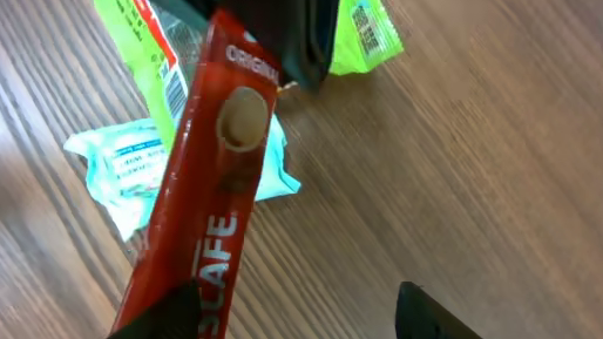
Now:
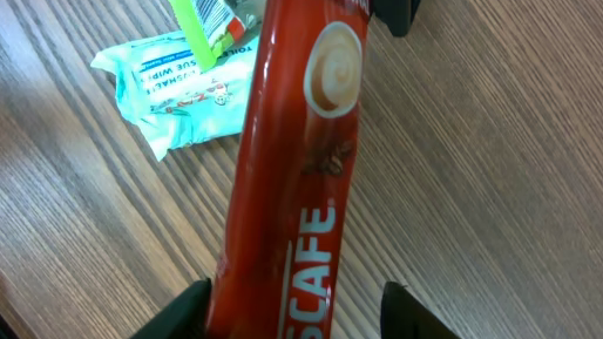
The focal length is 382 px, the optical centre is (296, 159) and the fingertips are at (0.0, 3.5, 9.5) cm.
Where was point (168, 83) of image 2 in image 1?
[137, 170]
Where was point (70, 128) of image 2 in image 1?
[38, 205]
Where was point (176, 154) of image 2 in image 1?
[142, 231]
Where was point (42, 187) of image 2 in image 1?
[4, 263]
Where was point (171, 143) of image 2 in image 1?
[139, 224]
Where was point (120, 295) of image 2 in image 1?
out of view
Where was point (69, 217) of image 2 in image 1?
[29, 294]
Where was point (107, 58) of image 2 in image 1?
[81, 141]
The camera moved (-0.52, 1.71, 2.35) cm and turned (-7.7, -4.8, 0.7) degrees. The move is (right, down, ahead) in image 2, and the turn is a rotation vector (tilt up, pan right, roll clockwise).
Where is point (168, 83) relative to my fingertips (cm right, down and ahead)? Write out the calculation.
Same point in image 1: (137, 170)
Lens distortion: small
Without the rotation = (137, 170) rotated by (7.7, 4.8, -0.7) degrees = (173, 121)
Parallax in y = 121 - 83 = 38 px
Pixels from centre = 121 - 159 = -38 px
Depth = (focal length * move down - pixels from centre * move ahead) / parallax = (382 * 1.71 - (-38) * 2.35) / 38 = (653.22 - (-89.3)) / 38 = 742.52 / 38 = 19.5 cm
Right of the camera = (x - centre x) * depth / focal length = (168 - 296) * 19.5 / 382 = -6.5 cm
Down from the camera = (y - centre y) * depth / focal length = (83 - 159) * 19.5 / 382 = -3.9 cm
From the fingertips = (right, down, depth) - fingertips = (-6.5, -3.9, 19.5) - (0.0, 3.5, 9.5) = (-6.5, -7.4, 10.0) cm
Is that point where the fingertips would close? no
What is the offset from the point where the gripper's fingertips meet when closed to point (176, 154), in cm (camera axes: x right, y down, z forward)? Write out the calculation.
Same point in image 1: (142, 231)
Lens distortion: small
Without the rotation = (142, 231) rotated by (7.7, 4.8, -0.7) degrees = (181, 179)
Parallax in y = 179 - 154 = 25 px
Pixels from centre = 179 - 159 = 20 px
Depth = (focal length * move down - pixels from centre * move ahead) / parallax = (382 * 1.71 - 20 * 2.35) / 25 = (653.22 - 47) / 25 = 606.22 / 25 = 24.2 cm
Right of the camera = (x - centre x) * depth / focal length = (176 - 296) * 24.2 / 382 = -7.6 cm
Down from the camera = (y - centre y) * depth / focal length = (154 - 159) * 24.2 / 382 = -0.3 cm
From the fingertips = (right, down, depth) - fingertips = (-7.6, -0.3, 24.2) - (0.0, 3.5, 9.5) = (-7.6, -3.8, 14.7) cm
Is that point where the fingertips would close? no
